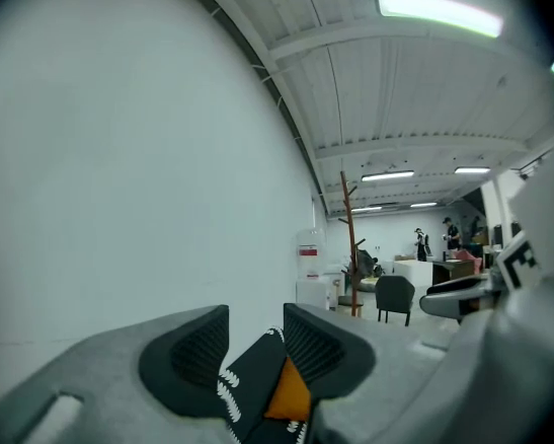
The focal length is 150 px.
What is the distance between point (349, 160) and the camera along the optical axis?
2991 millimetres

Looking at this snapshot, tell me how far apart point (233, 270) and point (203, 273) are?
0.17 metres

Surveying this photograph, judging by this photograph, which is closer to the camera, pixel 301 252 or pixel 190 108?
pixel 190 108

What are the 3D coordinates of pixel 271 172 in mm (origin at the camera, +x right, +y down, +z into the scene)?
(-35, -386, 1177)

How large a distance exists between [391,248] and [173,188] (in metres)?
6.37

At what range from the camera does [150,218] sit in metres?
0.32

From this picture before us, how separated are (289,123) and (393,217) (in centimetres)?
533.8

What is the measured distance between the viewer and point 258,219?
877 millimetres

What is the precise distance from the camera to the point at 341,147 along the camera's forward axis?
2.62m

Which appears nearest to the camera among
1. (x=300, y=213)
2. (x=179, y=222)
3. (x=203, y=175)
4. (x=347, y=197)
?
(x=179, y=222)

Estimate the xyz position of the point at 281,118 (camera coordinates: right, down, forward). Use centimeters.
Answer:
(7.8, -131.7, 176.2)

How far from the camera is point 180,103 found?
42.3 centimetres

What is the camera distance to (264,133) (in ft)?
3.79

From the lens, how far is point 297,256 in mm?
1504

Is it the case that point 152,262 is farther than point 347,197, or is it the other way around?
point 347,197

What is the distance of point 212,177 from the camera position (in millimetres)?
560

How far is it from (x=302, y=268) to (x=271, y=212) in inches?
27.90

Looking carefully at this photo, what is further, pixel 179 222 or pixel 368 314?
pixel 368 314

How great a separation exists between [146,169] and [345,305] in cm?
215.8

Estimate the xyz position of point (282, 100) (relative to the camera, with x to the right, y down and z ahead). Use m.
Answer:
(0.098, -1.499, 1.647)

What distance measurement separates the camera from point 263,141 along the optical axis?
3.636ft

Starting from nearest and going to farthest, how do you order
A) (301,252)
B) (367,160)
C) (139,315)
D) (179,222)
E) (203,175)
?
(139,315), (179,222), (203,175), (301,252), (367,160)

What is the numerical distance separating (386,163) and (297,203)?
2672 mm
